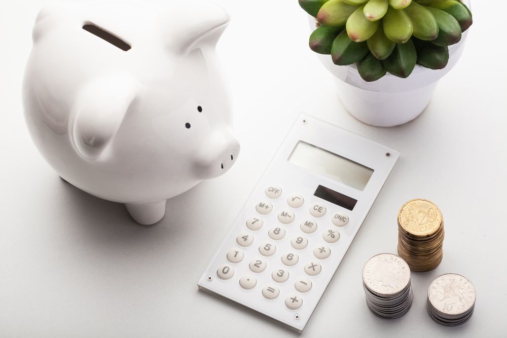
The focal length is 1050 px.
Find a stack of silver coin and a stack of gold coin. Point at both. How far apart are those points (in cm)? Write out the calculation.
Stack of silver coin: at (387, 286), depth: about 50.7 cm
Stack of gold coin: at (421, 234), depth: about 50.9 cm
Gap across the image: about 3.0 cm
Depth gap = 50.9 - 50.7 = 0.2 cm
Distance = sqrt(gap across the image^2 + depth gap^2) = sqrt(3.0^2 + 0.2^2) = 3.0 cm
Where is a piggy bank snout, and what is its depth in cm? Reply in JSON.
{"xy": [216, 154], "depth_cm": 50.8}
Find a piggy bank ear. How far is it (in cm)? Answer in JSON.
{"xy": [101, 113], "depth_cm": 46.8}
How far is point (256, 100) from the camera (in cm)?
60.7
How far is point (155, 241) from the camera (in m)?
0.564
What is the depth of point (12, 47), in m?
0.634
